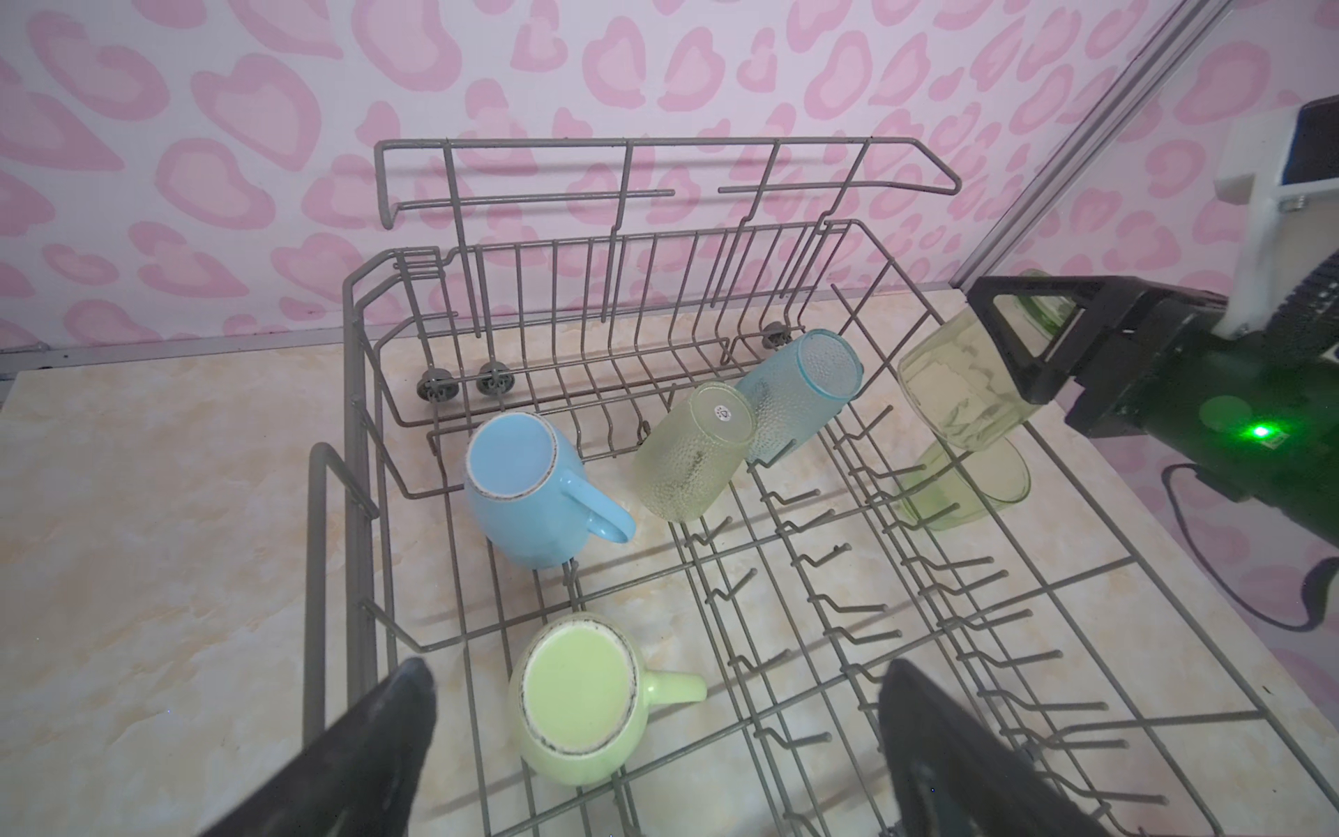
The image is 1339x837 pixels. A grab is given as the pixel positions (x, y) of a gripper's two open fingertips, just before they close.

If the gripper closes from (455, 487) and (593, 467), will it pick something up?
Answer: Yes

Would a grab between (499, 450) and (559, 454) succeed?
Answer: No

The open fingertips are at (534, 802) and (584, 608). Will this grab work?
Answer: Yes

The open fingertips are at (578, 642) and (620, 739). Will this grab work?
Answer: No

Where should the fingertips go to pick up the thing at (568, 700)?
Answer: [[567, 611], [634, 777]]

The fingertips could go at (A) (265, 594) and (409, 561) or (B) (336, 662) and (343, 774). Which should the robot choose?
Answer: A

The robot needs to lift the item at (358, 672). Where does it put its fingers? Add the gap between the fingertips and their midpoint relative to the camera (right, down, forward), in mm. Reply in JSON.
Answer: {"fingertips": [[301, 594], [378, 575]], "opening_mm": 28, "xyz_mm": [-131, 65, 197]}

